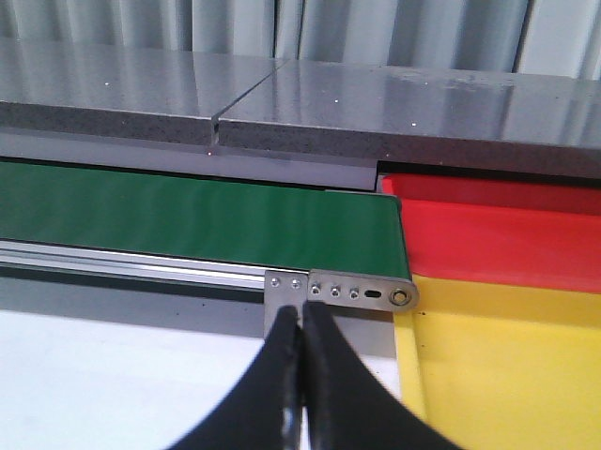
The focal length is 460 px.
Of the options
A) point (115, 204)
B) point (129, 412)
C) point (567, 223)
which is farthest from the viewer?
point (567, 223)

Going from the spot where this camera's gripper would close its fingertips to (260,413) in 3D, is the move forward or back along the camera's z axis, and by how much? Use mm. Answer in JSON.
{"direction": "back", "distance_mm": 47}

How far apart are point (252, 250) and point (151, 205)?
124mm

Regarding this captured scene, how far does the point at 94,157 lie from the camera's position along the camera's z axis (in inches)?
26.59

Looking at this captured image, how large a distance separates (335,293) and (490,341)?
141 mm

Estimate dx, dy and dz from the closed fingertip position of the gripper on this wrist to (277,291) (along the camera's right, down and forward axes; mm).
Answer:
(-18, 26, 232)

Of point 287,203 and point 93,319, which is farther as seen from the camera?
point 287,203

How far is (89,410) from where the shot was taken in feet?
1.017

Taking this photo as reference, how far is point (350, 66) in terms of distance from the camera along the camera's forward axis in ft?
3.656

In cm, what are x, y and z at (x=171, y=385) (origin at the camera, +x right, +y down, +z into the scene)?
(-9.0, 12.2, 33.0)

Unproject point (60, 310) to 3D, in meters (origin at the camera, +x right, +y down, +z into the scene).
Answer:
(-0.203, 0.083, 0.399)

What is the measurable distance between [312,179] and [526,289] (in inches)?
12.82

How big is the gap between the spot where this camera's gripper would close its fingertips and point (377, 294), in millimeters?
234

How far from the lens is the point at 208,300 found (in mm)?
419

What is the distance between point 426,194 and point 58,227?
44.2 cm

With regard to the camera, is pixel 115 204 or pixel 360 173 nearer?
pixel 115 204

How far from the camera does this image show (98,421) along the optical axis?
0.303 meters

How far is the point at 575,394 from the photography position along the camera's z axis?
33.2cm

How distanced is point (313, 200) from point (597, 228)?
371 millimetres

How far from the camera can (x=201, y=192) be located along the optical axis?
0.462 metres

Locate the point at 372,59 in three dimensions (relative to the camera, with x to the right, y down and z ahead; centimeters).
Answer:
(19.2, -39.8, 119.5)

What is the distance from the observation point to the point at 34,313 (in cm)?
39.5

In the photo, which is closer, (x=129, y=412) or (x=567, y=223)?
(x=129, y=412)

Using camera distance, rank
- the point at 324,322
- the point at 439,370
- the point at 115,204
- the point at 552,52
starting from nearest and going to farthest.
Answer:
the point at 324,322, the point at 439,370, the point at 115,204, the point at 552,52

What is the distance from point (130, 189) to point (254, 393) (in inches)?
16.49

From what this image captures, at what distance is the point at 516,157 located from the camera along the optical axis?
577mm

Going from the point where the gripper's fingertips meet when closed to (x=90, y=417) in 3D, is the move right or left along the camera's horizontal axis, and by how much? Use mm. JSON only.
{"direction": "left", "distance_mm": 138}
